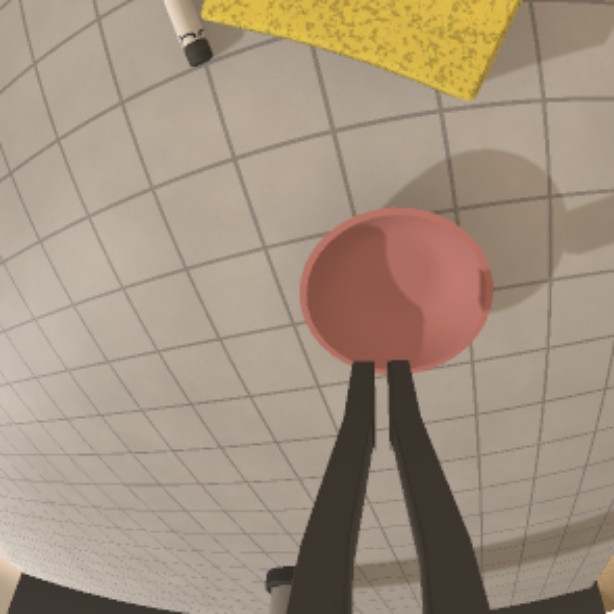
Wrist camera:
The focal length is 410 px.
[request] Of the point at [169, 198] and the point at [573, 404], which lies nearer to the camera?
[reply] the point at [169, 198]
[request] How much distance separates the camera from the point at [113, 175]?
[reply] 18 cm
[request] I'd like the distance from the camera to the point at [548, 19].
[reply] 11 cm
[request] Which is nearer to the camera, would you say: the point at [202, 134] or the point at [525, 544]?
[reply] the point at [202, 134]
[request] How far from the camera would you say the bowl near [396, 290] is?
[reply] 19 cm
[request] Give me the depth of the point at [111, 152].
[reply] 17 cm
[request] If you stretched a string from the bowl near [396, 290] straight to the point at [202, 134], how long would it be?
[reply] 11 cm
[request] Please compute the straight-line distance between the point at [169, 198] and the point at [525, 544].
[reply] 42 cm
